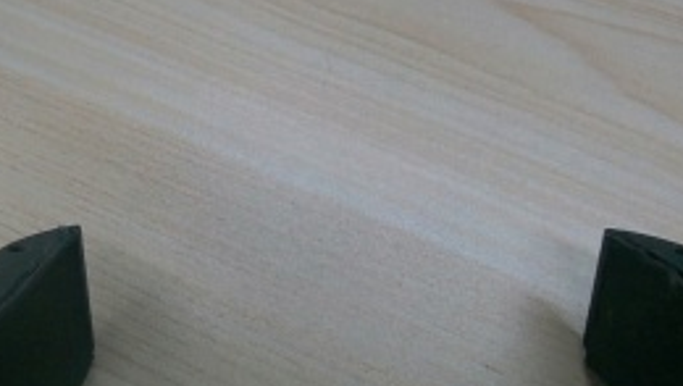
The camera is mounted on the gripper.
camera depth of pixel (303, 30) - 13.6 centimeters
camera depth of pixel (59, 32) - 13.0 centimeters
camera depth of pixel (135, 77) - 12.5 centimeters
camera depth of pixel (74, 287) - 7.6 centimeters
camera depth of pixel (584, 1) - 14.8 centimeters
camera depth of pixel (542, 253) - 11.1 centimeters
